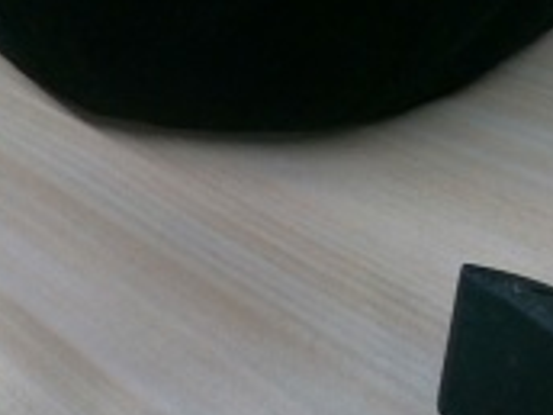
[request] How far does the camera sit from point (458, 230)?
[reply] About 15.0 centimetres.
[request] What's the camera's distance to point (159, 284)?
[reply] About 13.8 centimetres.
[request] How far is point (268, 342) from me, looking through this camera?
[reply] About 13.1 centimetres.
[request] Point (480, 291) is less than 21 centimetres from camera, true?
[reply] Yes.
